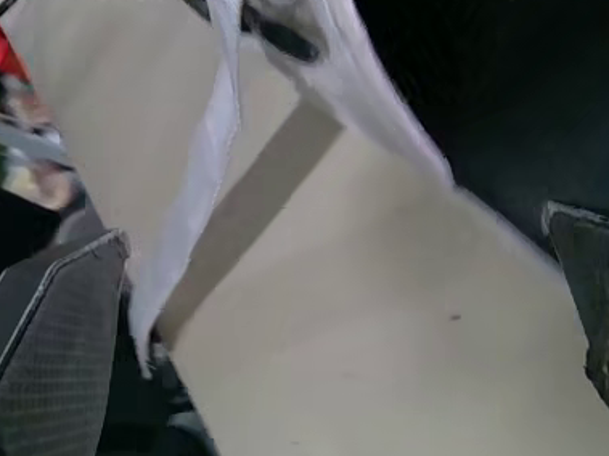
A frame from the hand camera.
Operator: Say whether the surface at (558, 223) is located less than 200 millimeters from the camera that shot this.
Robot: Yes
Operator: Find the distance between the surface at (298, 373) and the surface at (254, 399). Use millimetres. No need to be exact.
Robot: Around 20 millimeters
Operator: What is the distance between the camera and the surface at (298, 373)? Use millimetres. No need to be exact.
Robot: Around 203 millimeters
Operator: At what distance from the camera does the surface at (254, 399) appear? Use millimetres. No need to be exact.
Robot: Around 211 millimeters
Operator: Please report the distance between the lens and the surface at (31, 341). Use millimetres. No need to be exact.
Robot: Around 69 millimeters
